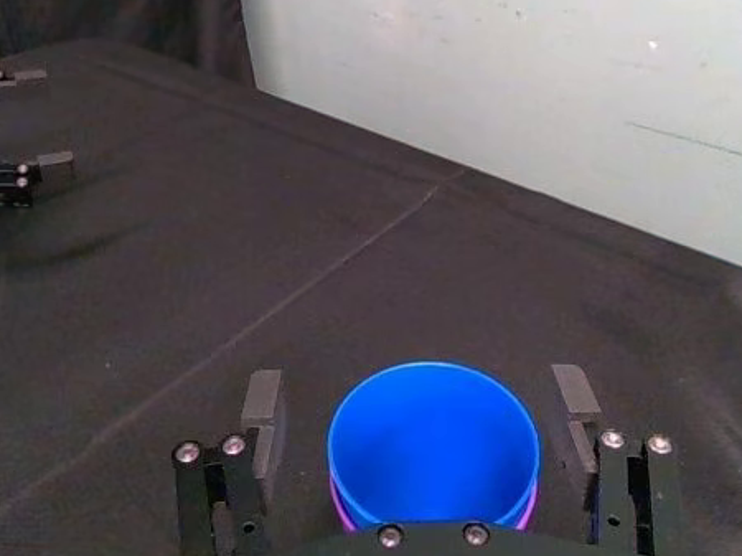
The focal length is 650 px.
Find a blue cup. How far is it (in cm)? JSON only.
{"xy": [432, 442], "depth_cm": 23.5}
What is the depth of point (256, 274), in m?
0.414
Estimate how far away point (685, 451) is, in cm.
29.5
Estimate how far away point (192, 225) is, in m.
0.461
